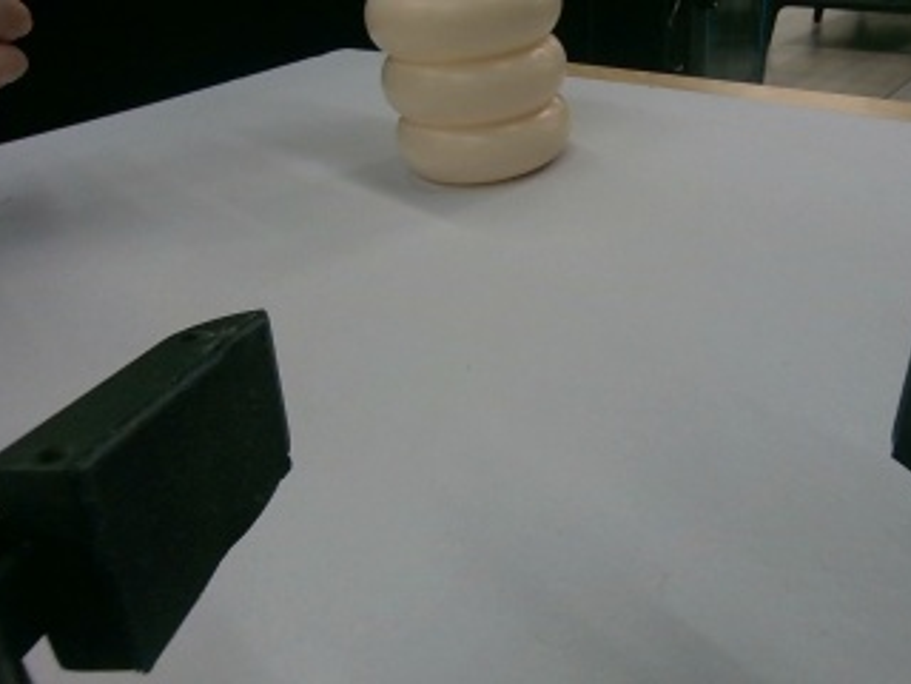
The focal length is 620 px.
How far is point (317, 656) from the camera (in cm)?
14.2
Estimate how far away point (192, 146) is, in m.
0.459
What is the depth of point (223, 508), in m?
0.075
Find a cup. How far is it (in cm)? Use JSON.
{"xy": [471, 89], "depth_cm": 31.1}
